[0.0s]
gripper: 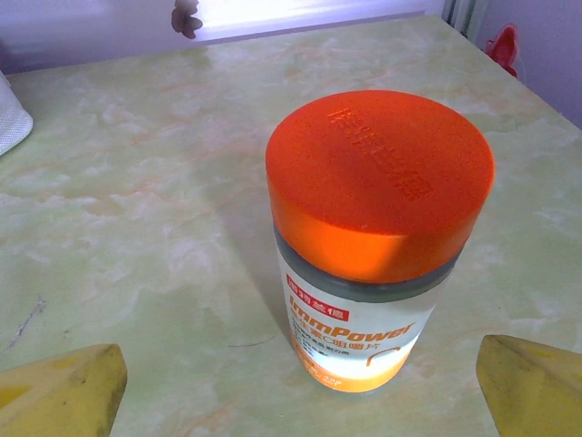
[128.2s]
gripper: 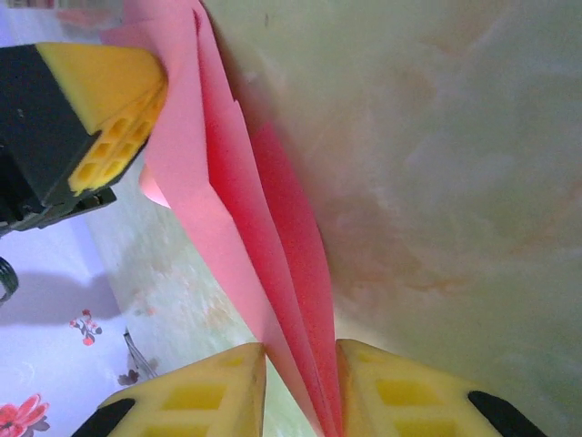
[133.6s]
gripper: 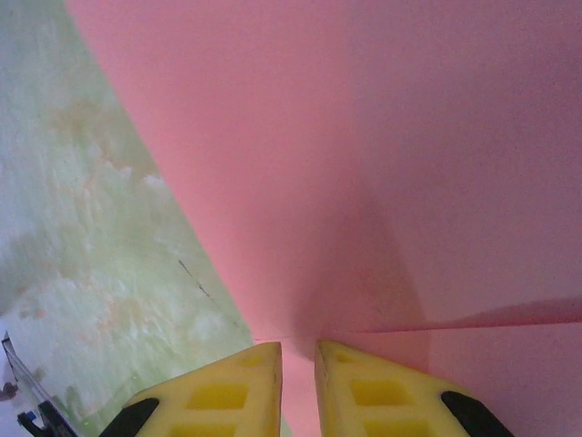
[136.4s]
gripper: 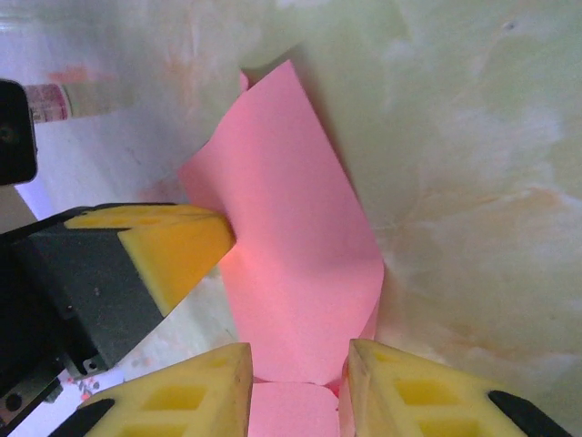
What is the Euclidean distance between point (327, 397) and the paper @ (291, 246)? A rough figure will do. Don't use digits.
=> six centimetres
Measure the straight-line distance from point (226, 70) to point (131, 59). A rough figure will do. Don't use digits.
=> eight centimetres
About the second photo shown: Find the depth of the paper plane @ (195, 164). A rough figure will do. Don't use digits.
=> eleven centimetres
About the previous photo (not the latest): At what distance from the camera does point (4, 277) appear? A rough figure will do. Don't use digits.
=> forty centimetres
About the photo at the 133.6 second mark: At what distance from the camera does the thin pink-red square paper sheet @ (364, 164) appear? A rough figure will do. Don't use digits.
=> seven centimetres
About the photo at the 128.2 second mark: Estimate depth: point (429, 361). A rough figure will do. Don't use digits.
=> nine centimetres
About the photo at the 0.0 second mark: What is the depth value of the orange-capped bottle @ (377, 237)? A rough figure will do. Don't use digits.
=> seven centimetres
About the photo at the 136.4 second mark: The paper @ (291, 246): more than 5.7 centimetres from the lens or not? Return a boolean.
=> true
